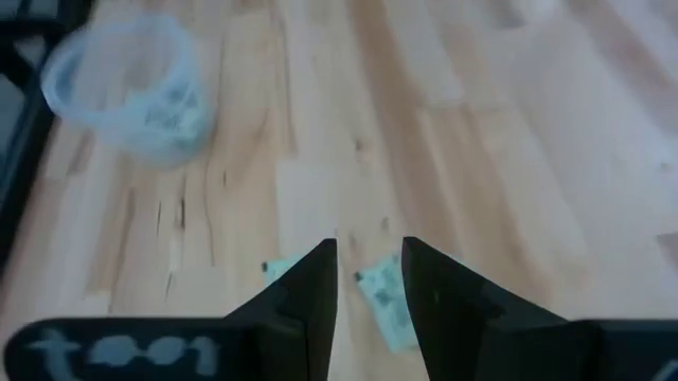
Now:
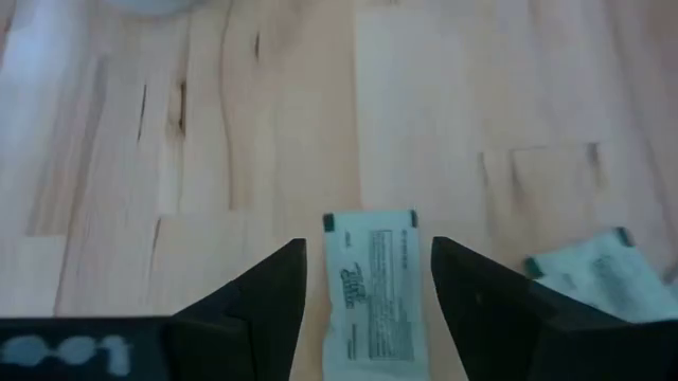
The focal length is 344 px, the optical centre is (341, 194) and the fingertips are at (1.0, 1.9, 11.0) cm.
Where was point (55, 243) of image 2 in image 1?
[104, 296]
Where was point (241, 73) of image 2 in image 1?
[216, 194]
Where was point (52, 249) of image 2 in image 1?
[102, 298]
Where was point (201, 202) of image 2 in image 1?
[195, 263]
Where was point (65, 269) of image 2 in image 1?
[111, 309]
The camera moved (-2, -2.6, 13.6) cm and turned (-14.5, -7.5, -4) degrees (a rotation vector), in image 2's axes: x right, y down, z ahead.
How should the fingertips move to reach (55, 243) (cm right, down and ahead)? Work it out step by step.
Same point in image 1: (104, 296)
Lens distortion: small
Corrected for the turn = (104, 296) rotated by (14.5, 7.5, 4) degrees = (169, 189)
Disparity in x = 169 - 55 = 114 px
Pixels from centre = 169 - 341 = -172 px
Depth = (focal length * move right - pixels from centre * move ahead) / disparity = (344 * (-2) - (-172) * 13.6) / 114 = (-688 - (-2339.2)) / 114 = 1651.2 / 114 = 14.5 cm
Right of the camera = (x - centre x) * depth / focal length = (55 - 341) * 14.5 / 344 = -12.1 cm
Down from the camera = (y - centre y) * depth / focal length = (243 - 194) * 14.5 / 344 = 2.1 cm
Offset = (right, down, depth) - fingertips = (-12.1, 2.1, 14.5) - (1.0, 1.9, 11.0) = (-13.1, 0.2, 3.5) cm
Between the fingers? no
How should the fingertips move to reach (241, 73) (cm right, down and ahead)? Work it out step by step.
Same point in image 1: (216, 194)
Lens distortion: small
Corrected for the turn = (216, 194) rotated by (14.5, 7.5, 4) degrees = (265, 99)
Disparity in y = 99 - 73 = 26 px
Pixels from centre = 99 - 194 = -95 px
Depth = (focal length * move down - pixels from centre * move ahead) / disparity = (344 * (-2.6) - (-95) * 13.6) / 26 = (-894.4 - (-1292)) / 26 = 397.6 / 26 = 15.3 cm
Right of the camera = (x - centre x) * depth / focal length = (241 - 341) * 15.3 / 344 = -4.4 cm
Down from the camera = (y - centre y) * depth / focal length = (73 - 194) * 15.3 / 344 = -5.4 cm
Offset = (right, down, depth) - fingertips = (-4.4, -5.4, 15.3) - (1.0, 1.9, 11.0) = (-5.4, -7.3, 4.3) cm
Between the fingers? no
